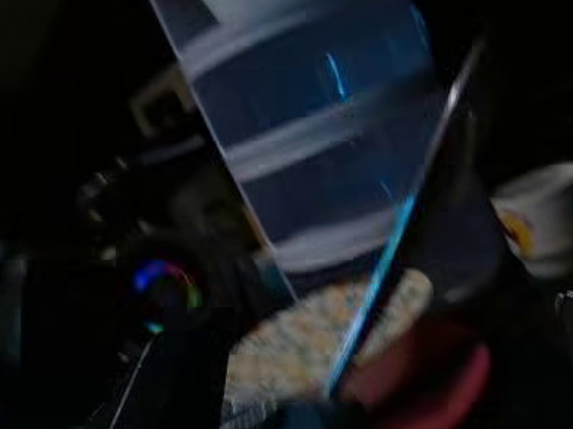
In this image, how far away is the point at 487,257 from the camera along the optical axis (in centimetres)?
55.1

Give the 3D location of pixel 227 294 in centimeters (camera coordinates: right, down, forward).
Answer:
(-6.3, 8.8, 67.1)

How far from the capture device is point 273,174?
1.714 ft

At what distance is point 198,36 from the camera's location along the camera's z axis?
1.716 feet

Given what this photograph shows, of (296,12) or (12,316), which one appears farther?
(296,12)

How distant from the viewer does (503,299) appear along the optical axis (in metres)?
0.517

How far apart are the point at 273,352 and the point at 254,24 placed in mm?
274

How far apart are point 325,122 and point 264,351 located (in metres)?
0.201

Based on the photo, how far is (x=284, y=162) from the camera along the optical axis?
0.514 meters

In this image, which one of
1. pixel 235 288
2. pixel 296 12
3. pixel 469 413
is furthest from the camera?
pixel 235 288

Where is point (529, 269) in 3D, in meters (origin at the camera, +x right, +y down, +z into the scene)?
(0.215, 0.048, 0.510)

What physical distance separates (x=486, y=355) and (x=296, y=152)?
224mm

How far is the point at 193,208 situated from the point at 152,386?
0.854m

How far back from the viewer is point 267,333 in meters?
0.539

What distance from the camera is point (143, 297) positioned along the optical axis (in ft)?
0.757

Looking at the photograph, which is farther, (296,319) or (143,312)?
(296,319)

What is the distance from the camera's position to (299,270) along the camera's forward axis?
54.4 cm

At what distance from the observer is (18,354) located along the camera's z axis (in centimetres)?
19.7

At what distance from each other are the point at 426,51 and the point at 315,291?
0.237 metres

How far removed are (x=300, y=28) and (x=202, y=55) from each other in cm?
8.5

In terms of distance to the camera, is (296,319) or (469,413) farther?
(296,319)

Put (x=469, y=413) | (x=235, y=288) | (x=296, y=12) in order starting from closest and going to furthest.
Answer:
(x=469, y=413) < (x=296, y=12) < (x=235, y=288)

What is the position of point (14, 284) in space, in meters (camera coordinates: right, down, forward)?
(-0.087, 0.022, 0.202)
